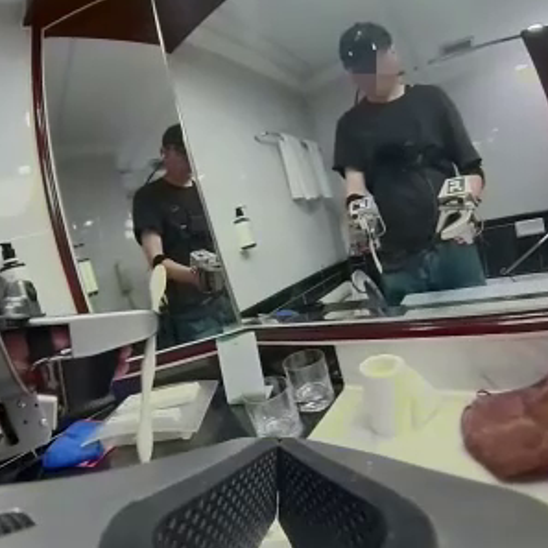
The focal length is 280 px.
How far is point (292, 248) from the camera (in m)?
1.38
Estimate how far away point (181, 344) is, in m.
0.65
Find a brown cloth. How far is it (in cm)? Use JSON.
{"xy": [524, 432], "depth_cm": 23.5}
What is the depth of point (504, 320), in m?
0.33
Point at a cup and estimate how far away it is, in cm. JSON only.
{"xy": [274, 416], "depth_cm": 39.9}
